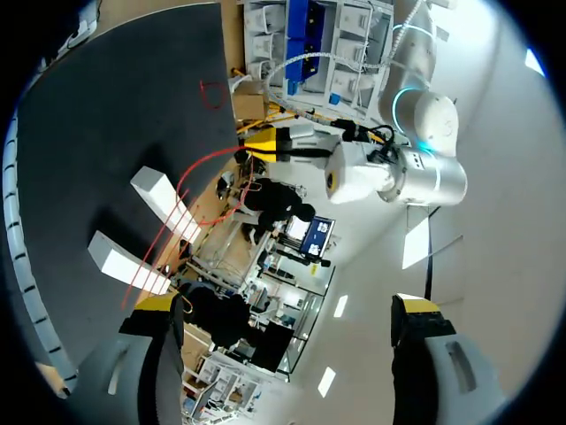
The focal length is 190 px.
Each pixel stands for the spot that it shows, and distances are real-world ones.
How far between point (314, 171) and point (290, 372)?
578.9 centimetres

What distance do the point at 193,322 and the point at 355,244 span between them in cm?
411.8

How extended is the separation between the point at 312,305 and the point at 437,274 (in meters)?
4.714

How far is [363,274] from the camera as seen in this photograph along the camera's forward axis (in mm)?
3936

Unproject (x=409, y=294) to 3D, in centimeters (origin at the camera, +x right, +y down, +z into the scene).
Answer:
(150.4, 95.7, 179.5)

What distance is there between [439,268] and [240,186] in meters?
2.774

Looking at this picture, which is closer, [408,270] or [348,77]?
[348,77]

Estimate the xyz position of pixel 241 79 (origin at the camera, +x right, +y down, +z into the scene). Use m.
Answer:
(-0.410, -1.221, 1.293)

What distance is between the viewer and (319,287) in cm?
570.5

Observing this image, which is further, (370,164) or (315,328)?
(315,328)

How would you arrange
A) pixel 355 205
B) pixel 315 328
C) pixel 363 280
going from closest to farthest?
1. pixel 355 205
2. pixel 363 280
3. pixel 315 328

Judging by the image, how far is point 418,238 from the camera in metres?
2.105

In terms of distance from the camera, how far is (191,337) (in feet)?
7.996

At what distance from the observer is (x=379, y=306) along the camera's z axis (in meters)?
2.429

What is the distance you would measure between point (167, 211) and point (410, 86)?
60.6cm

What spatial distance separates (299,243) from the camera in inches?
132.40

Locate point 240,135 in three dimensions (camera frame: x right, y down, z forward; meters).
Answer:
(-0.529, -0.909, 1.918)

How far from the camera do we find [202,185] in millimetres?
688

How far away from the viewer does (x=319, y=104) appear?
1792 millimetres

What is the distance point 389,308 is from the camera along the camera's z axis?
2111mm

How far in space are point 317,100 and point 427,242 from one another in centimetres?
216.6

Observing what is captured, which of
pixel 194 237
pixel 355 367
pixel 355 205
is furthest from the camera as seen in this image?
pixel 355 205

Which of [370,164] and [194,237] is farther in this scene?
[194,237]
